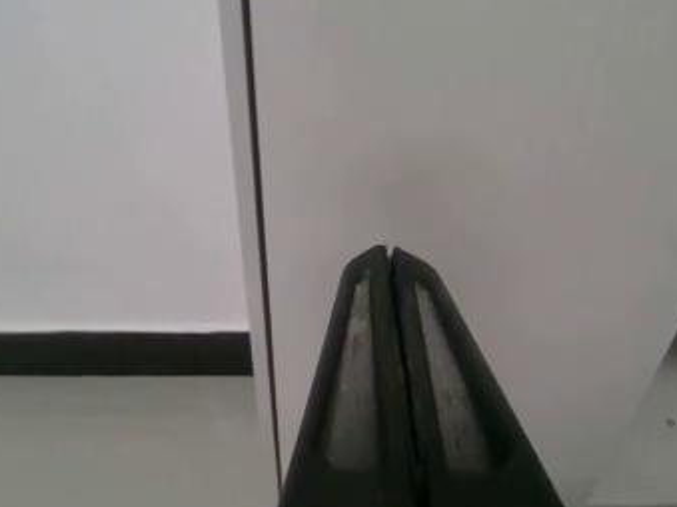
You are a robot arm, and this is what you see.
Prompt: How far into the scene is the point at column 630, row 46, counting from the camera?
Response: Roughly 25.5 cm.

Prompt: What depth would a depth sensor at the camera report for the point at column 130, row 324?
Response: About 70.7 cm.

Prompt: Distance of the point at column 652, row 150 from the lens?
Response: I'd estimate 28.4 cm.

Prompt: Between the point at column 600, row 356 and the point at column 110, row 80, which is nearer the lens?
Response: Going with the point at column 600, row 356.

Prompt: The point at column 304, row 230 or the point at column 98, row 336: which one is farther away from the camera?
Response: The point at column 98, row 336, by depth.

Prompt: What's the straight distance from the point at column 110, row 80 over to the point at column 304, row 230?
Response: ~31.9 cm

